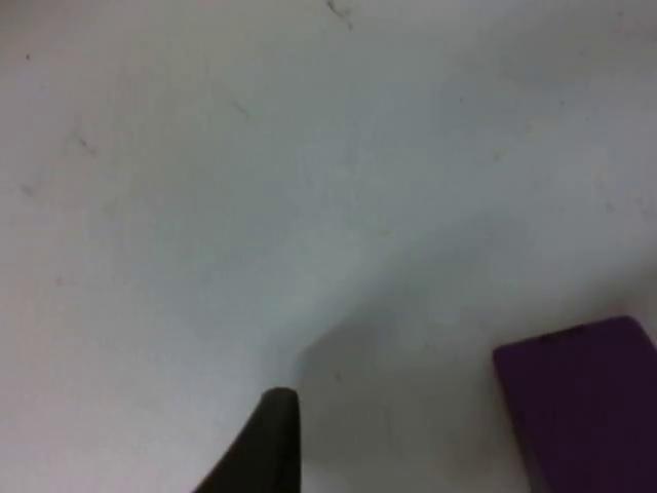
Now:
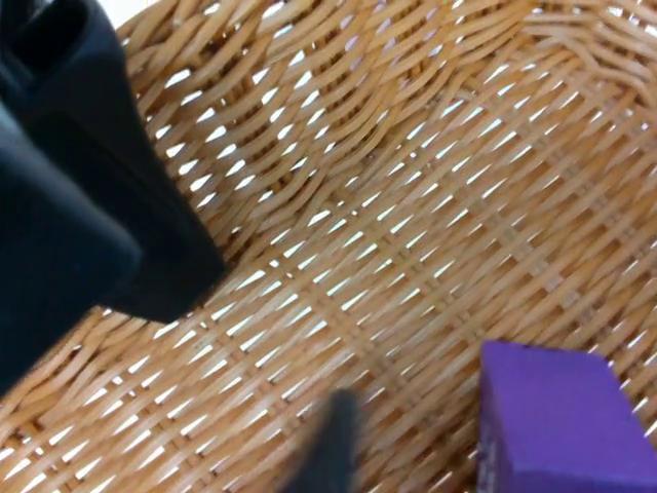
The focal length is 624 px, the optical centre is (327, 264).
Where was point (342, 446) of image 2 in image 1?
on the gripper
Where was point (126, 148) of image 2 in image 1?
out of view
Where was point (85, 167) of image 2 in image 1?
out of view
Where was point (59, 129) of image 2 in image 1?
out of view
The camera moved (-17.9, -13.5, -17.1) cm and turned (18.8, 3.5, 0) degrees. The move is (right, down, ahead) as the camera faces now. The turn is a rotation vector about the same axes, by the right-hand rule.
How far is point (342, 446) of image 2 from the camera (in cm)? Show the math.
Same point in image 1: it moves with the camera, so can't triangulate
Depth by eye ≈ 9.2 cm
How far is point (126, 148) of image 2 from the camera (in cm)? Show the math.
Same point in image 1: out of view, so can't triangulate
Depth by eye ≈ 13.4 cm
